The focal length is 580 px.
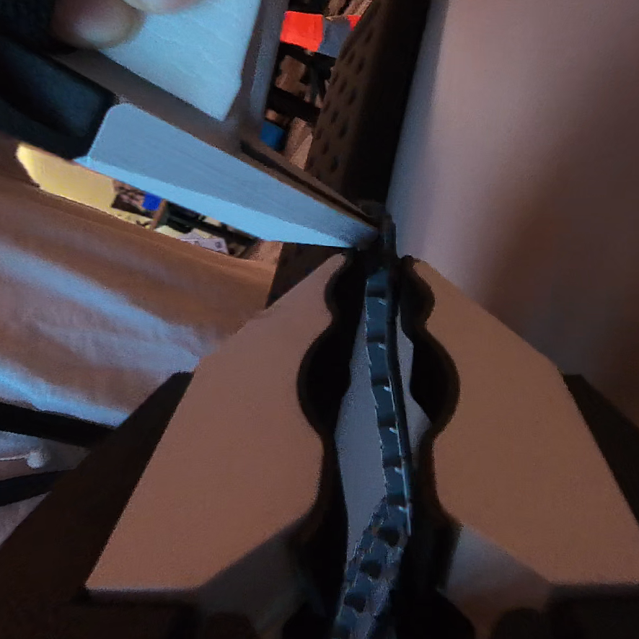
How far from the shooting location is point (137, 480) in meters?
0.080

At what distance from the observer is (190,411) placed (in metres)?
0.091

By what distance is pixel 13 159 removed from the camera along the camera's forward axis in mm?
379

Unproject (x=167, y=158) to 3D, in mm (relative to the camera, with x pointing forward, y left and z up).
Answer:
(119, 29, 32)

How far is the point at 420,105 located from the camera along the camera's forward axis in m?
0.282

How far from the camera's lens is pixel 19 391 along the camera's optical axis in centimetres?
32.9

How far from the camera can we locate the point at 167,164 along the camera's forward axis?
0.120 metres

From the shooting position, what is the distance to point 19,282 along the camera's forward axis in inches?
13.39

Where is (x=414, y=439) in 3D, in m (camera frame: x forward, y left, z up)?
(0.191, -0.033, -0.040)

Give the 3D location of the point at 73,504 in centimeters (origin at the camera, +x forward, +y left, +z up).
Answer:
(7.8, 3.0, -2.3)

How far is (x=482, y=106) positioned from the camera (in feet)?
0.725

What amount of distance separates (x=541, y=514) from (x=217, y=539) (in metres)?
0.040

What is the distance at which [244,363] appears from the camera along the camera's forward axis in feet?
0.327
